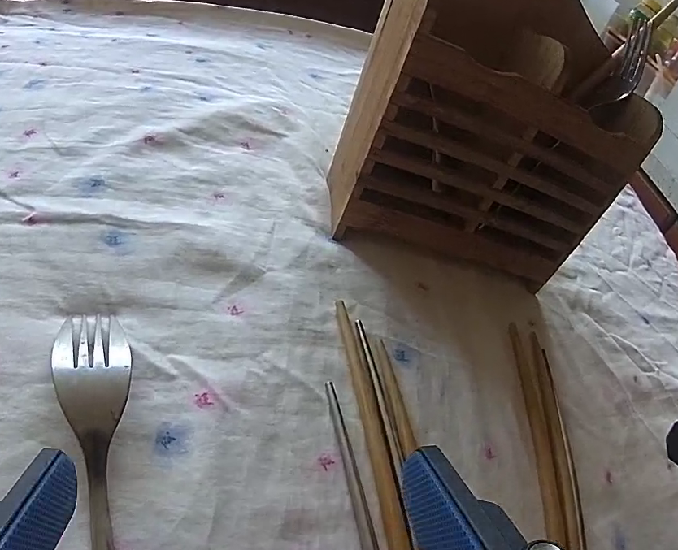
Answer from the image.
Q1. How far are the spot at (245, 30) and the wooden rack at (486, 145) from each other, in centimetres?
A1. 29.8

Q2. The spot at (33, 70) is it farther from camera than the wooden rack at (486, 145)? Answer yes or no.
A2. yes

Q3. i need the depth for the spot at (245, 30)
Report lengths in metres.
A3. 0.425

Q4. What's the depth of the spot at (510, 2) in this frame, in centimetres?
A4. 23.0

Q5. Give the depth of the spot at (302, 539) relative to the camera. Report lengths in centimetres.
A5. 15.2

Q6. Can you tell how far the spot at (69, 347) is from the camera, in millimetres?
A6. 157

